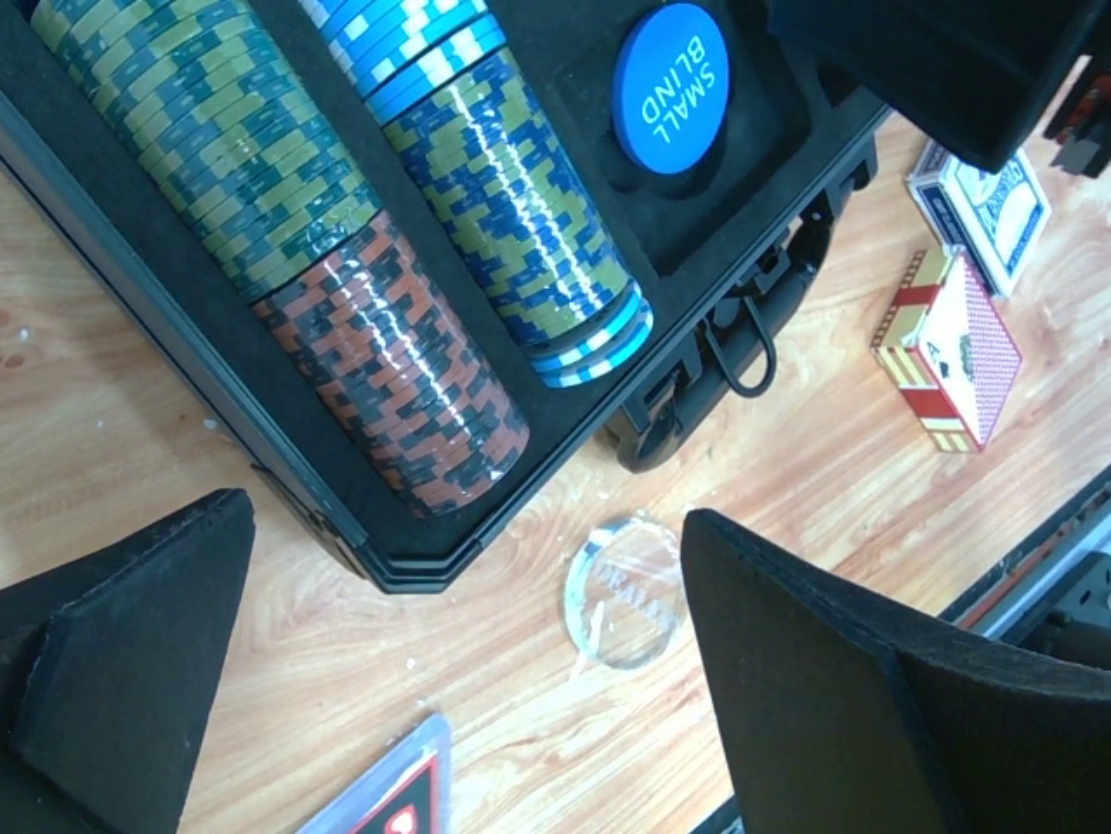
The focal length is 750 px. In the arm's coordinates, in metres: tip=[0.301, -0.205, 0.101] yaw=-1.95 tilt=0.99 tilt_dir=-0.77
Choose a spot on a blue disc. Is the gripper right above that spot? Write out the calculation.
Blue disc: pixel (672, 79)
Where the gripper would land: (381, 499)
Gap right in the picture ≈ 0.095 m
Gap up in the picture ≈ 0.128 m
Picture right, in the arm's axes = (cos(yaw), sin(yaw)) = (cos(-1.95), sin(-1.95)) = (-0.370, -0.929)
Picture up, in the arm's axes = (-sin(yaw), cos(yaw)) = (0.929, -0.370)
Move = gap right × picture right + gap up × picture up = 0.095 × (-0.370, -0.929) + 0.128 × (0.929, -0.370) = (0.084, -0.136) m
Goal = tip + move = (0.301, -0.205) + (0.084, -0.136) = (0.385, -0.341) m
Length of the move = √(0.084² + (-0.136)²) = 0.160 m
Lined up (within 0.02 m)? 0.160 ≥ 0.02, so no
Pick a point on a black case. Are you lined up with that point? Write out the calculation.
Black case: pixel (696, 225)
Where the gripper would land: (381, 499)
Gap right in the picture ≈ 0.110 m
Gap up in the picture ≈ 0.086 m
Picture right, in the arm's axes = (cos(yaw), sin(yaw)) = (cos(-1.95), sin(-1.95)) = (-0.370, -0.929)
Picture up, in the arm's axes = (-sin(yaw), cos(yaw)) = (0.929, -0.370)
Move = gap right × picture right + gap up × picture up = 0.110 × (-0.370, -0.929) + 0.086 × (0.929, -0.370) = (0.039, -0.134) m
Goal = tip + move = (0.301, -0.205) + (0.039, -0.134) = (0.340, -0.339) m
Length of the move = √(0.039² + (-0.134)²) = 0.140 m
Lined up (within 0.02 m)? 0.140 ≥ 0.02, so no
